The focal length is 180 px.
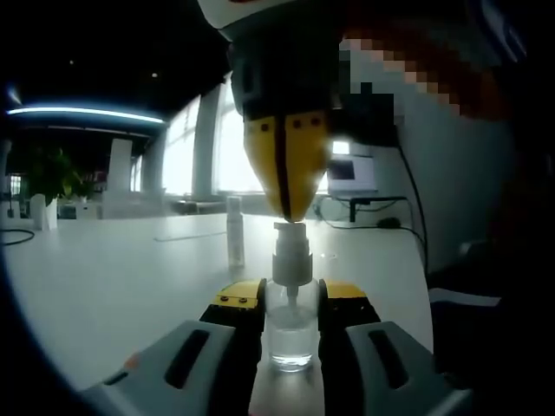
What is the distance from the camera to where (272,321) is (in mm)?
88

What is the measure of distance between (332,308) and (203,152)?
2981mm

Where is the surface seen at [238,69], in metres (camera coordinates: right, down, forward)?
(-0.026, -0.091, 0.097)

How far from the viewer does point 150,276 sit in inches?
9.19

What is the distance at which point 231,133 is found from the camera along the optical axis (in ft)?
7.532

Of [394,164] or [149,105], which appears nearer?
[394,164]

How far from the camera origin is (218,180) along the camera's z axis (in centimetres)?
257.7

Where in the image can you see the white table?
(113, 286)

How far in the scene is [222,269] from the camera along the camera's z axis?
1.008 ft

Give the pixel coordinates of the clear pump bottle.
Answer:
(290, 334)

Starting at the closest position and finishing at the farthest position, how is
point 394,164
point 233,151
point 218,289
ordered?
point 218,289
point 394,164
point 233,151

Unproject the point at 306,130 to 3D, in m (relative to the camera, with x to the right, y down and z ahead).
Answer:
(0.015, -0.040, 0.091)

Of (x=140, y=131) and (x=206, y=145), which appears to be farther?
(x=140, y=131)

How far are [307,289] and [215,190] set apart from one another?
2.657 metres

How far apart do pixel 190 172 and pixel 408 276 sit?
3.333m

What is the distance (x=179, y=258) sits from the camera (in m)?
0.340

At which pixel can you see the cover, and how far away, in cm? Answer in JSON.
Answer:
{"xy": [234, 230], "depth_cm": 32.0}

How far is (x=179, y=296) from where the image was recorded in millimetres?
197

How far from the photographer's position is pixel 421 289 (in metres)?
0.177

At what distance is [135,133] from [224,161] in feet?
11.887
